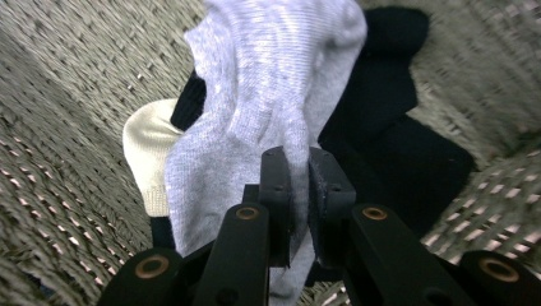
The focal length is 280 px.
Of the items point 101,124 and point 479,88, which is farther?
point 101,124

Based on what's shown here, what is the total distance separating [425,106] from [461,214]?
6.2 centimetres

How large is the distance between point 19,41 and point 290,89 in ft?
0.64

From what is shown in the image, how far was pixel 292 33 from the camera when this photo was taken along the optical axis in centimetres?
9.4

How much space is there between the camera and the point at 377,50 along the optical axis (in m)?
0.14

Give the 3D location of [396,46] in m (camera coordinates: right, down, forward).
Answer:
(0.062, -0.052, 0.135)

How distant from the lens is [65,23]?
17.7cm

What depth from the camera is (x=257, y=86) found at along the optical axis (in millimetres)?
102

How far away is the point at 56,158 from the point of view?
19.0 cm

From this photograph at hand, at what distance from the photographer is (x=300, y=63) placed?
9.6 centimetres

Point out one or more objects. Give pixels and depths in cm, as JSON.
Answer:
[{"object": "grey sock", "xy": [255, 109], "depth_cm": 10.5}, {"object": "cream sock", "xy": [147, 153], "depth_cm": 14.9}, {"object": "black sock", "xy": [396, 147], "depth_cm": 15.3}]

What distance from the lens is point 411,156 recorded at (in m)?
0.15

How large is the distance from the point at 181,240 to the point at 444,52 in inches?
6.57

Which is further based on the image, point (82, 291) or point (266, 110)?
point (82, 291)

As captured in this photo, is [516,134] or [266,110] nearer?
[266,110]

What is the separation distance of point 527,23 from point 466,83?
0.04m

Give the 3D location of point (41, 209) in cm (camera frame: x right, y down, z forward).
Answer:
(-13.0, 3.2, 15.6)

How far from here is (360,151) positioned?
151 millimetres
